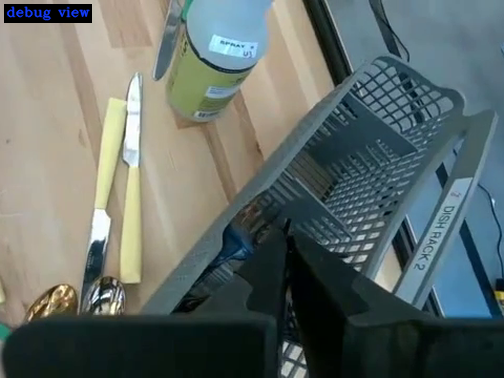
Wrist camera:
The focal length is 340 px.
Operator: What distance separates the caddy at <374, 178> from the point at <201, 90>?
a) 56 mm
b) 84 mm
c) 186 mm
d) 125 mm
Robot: c
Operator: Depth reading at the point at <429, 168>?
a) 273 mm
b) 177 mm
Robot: a
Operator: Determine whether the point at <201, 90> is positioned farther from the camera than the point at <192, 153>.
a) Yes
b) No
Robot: b
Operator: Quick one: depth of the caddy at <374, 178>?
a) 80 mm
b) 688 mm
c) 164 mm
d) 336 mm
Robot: d
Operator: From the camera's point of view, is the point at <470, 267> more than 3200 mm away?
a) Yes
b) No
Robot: b
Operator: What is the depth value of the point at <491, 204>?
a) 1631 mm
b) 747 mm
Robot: a
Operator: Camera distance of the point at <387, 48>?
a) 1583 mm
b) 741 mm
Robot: a
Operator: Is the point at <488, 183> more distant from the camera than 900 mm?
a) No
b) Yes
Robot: b
